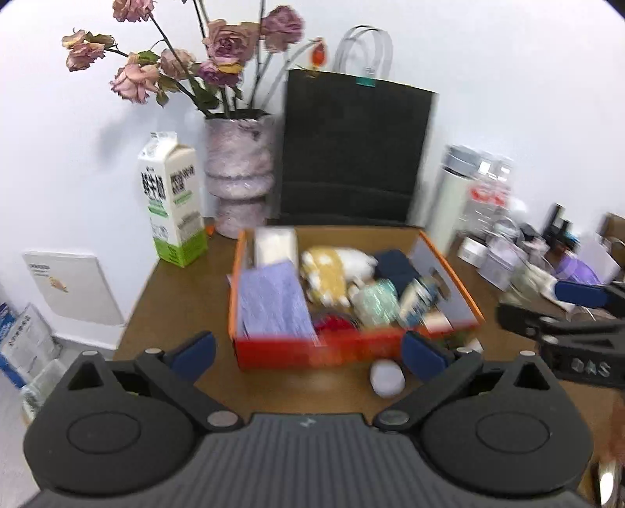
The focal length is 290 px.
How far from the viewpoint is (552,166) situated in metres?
0.568

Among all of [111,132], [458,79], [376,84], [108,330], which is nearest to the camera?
[376,84]

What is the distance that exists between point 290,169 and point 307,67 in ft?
0.679

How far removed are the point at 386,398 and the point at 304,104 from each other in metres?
0.447

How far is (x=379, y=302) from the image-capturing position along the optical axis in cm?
38.9

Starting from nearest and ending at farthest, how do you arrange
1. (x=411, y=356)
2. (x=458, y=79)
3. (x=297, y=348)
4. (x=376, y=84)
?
1. (x=411, y=356)
2. (x=297, y=348)
3. (x=376, y=84)
4. (x=458, y=79)

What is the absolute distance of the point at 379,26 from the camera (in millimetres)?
407

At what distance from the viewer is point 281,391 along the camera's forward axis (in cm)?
32.2

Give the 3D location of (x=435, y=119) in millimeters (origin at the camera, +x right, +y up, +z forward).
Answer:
(268, 303, 525)

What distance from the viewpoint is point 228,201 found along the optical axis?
0.517m

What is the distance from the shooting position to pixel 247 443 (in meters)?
0.050

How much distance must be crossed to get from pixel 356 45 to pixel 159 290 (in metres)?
0.566

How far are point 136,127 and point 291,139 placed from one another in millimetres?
367

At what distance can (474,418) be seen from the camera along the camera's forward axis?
0.174 feet

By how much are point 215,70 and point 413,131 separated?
0.329 meters

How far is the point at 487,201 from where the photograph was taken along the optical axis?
1.933 ft

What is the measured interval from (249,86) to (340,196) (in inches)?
10.21

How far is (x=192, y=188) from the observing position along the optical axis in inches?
17.35

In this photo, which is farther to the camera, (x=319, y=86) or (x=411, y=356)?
(x=319, y=86)

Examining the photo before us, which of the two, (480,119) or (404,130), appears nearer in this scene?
(404,130)

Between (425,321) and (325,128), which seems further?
(325,128)

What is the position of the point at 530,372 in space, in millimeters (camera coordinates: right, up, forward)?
(73, -36, 70)

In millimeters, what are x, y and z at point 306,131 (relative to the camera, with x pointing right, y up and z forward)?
(-4, 216, 450)
